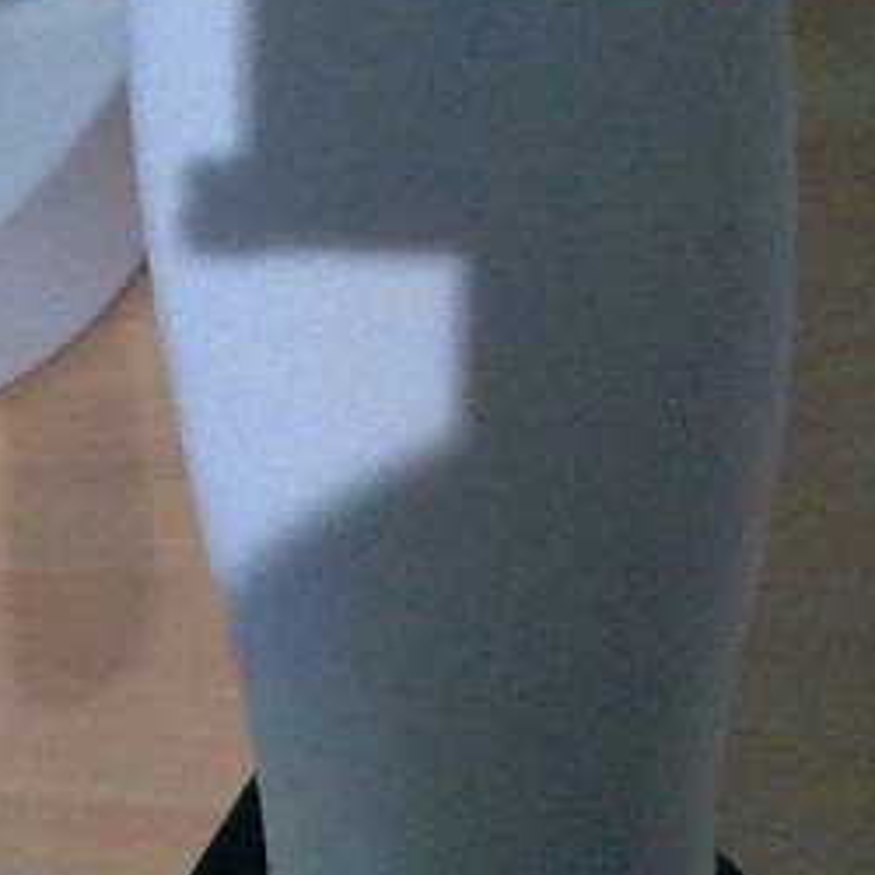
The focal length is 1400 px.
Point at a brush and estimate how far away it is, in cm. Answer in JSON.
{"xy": [432, 491], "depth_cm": 6.8}
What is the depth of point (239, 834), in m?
0.088
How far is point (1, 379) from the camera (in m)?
0.379
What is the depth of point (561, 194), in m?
0.067
